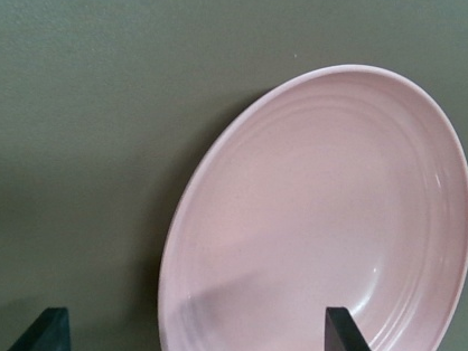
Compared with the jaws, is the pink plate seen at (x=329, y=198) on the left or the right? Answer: right
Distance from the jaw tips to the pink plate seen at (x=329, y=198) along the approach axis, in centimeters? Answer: 8 centimeters
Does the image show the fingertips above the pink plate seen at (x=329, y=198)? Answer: no
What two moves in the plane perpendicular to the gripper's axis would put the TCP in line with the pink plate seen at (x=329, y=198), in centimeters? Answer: right by 7 centimeters, up by 3 centimeters
